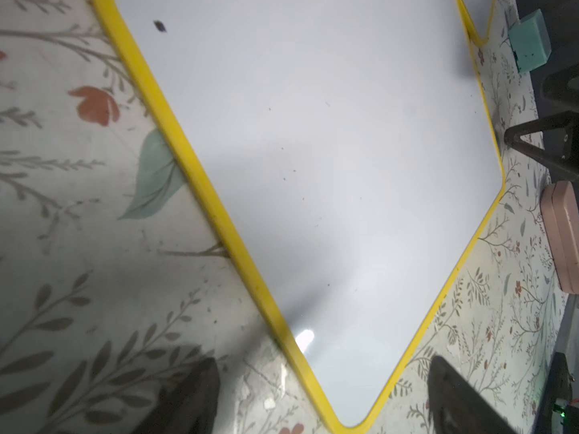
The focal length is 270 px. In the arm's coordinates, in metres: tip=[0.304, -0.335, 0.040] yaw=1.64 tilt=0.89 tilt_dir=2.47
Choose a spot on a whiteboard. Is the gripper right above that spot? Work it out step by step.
Whiteboard: pixel (311, 88)
Where the gripper would land: (283, 352)
Error right in the image ≈ 0.012 m
Error up in the image ≈ 0.116 m
Image right, in the arm's axes = (cos(yaw), sin(yaw)) = (cos(1.64), sin(1.64)) = (-0.069, 0.998)
Image up, in the arm's axes = (-sin(yaw), cos(yaw)) = (-0.998, -0.069)
Move = error right * image right + error up * image up = 0.012 * (-0.069, 0.998) + 0.116 * (-0.998, -0.069) = (-0.117, 0.004) m
New position = tip + move = (0.304, -0.335) + (-0.117, 0.004) = (0.187, -0.331) m
Distance to move = sqrt((-0.117)^2 + 0.004^2) = 0.117 m
Lined up (within 0.02 m)? 0.117 >= 0.02, so no
